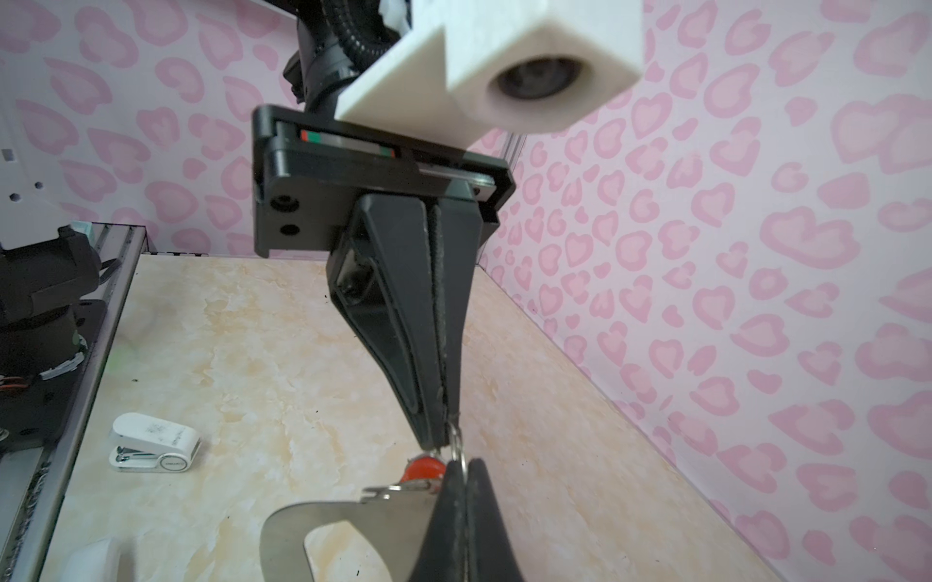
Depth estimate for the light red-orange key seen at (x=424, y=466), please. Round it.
Approximately 4 in.
